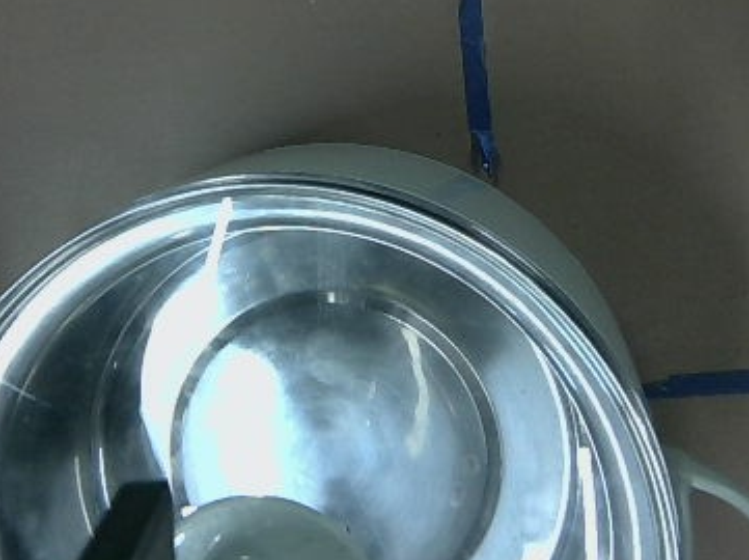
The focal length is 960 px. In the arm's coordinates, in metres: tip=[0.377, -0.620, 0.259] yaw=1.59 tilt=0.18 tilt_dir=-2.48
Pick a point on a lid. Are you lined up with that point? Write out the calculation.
Lid: at (297, 341)
Spot straight below the gripper: (481, 314)
Error right in the picture ~ -0.074 m
Error up in the picture ~ -0.012 m
Picture right, in the arm's axes = (cos(yaw), sin(yaw)) = (cos(1.59), sin(1.59)) = (-0.019, 1.000)
Picture up, in the arm's axes = (-sin(yaw), cos(yaw)) = (-1.000, -0.019)
Move = error right * picture right + error up * picture up = -0.074 * (-0.019, 1.000) + (-0.012) * (-1.000, -0.019) = (0.013, -0.074) m
Goal = tip + move = (0.377, -0.620) + (0.013, -0.074) = (0.390, -0.694) m
Distance to move = sqrt(0.013**2 + (-0.074)**2) = 0.075 m
Lined up (within 0.02 m)? 0.075 >= 0.02, so no
